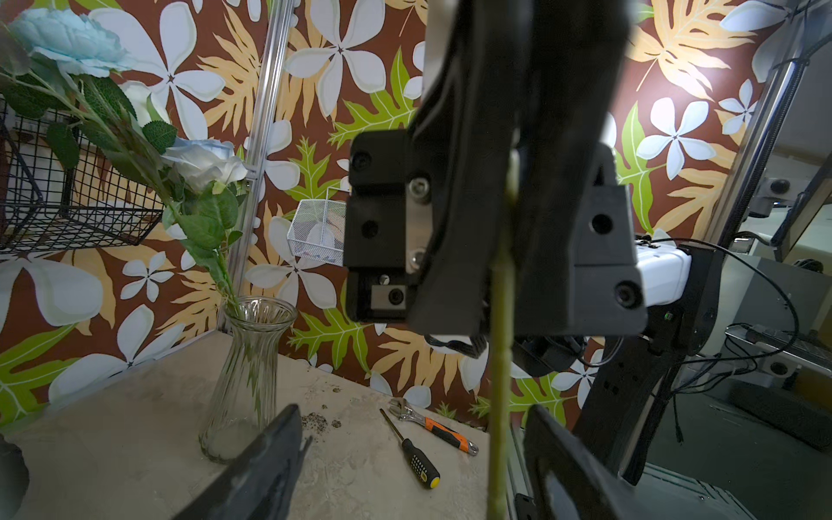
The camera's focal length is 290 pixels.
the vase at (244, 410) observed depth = 42.2 centimetres
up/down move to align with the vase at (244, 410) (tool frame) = 28.8 centimetres down
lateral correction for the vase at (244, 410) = left
